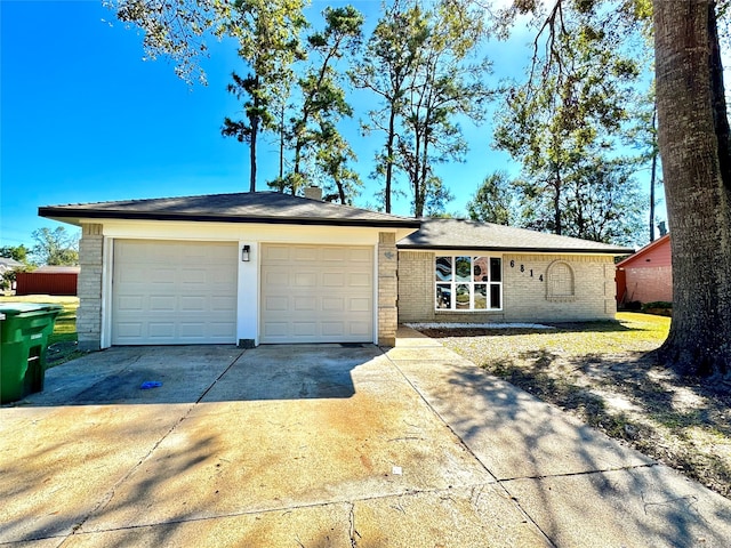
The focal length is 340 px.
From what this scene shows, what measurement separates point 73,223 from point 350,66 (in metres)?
19.0

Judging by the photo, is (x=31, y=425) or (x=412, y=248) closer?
(x=31, y=425)

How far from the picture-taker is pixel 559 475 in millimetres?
2734

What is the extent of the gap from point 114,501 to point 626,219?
34572 mm

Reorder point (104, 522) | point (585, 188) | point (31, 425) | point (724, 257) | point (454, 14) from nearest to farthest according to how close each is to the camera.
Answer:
1. point (104, 522)
2. point (31, 425)
3. point (724, 257)
4. point (454, 14)
5. point (585, 188)

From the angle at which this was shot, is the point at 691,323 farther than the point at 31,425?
Yes

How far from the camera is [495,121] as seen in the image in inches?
533

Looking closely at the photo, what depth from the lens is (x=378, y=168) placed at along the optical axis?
22375mm

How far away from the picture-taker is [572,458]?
9.90 feet

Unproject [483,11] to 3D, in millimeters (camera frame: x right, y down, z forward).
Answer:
(3424, -7593, 9922)

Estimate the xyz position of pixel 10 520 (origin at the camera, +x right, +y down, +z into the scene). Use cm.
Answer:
(-224, 155, 216)

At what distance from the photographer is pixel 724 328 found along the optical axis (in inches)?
203

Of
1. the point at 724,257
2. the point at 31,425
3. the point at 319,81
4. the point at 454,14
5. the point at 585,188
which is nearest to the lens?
the point at 31,425

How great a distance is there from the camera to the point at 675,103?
5.74 meters

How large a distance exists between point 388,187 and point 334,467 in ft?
67.4

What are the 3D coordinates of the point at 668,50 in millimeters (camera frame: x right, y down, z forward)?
(5167, -3805, 5836)

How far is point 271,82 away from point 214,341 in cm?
1658

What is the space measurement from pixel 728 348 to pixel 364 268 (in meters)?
6.30

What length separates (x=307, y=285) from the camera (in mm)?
7930

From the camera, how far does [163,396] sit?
444 centimetres

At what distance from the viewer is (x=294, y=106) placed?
2066cm

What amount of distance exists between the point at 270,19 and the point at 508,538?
1264 cm

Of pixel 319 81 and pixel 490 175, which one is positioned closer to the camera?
pixel 319 81
